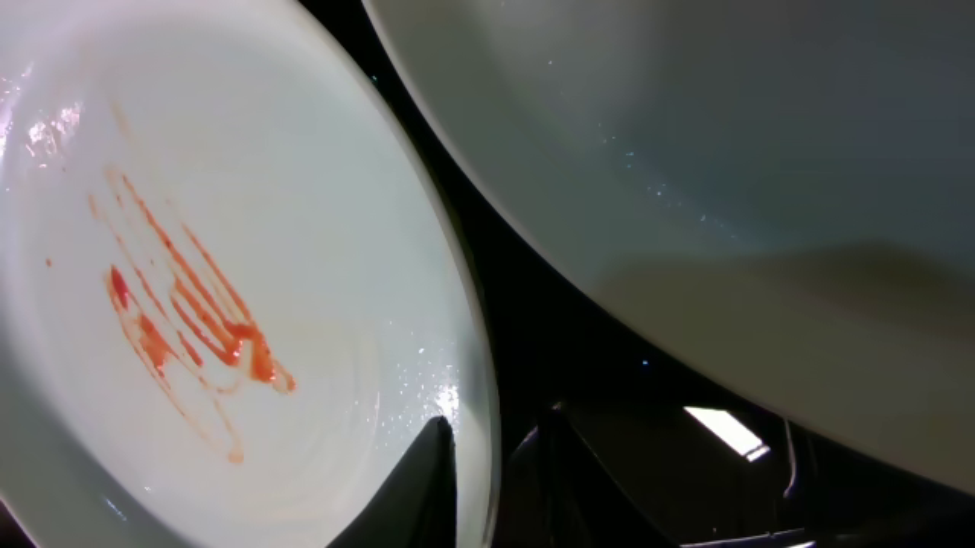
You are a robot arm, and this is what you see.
Locate a plate and estimate the distance from the camera (inches). -> [200, 258], 4.7 inches
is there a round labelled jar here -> no
